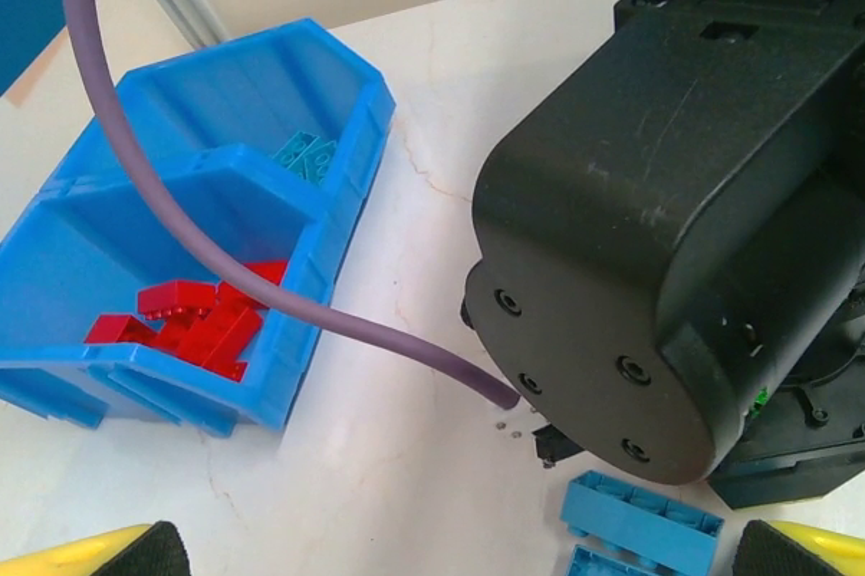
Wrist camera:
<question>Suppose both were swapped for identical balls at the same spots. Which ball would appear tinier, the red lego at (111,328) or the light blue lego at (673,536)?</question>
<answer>the red lego</answer>
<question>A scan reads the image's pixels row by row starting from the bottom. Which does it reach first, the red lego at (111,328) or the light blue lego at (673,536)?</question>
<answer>the light blue lego</answer>
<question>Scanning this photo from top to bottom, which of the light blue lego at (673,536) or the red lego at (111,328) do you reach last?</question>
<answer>the light blue lego</answer>
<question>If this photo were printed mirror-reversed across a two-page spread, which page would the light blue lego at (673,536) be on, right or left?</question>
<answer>left</answer>
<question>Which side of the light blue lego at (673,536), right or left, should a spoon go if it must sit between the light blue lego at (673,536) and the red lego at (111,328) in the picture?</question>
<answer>left</answer>
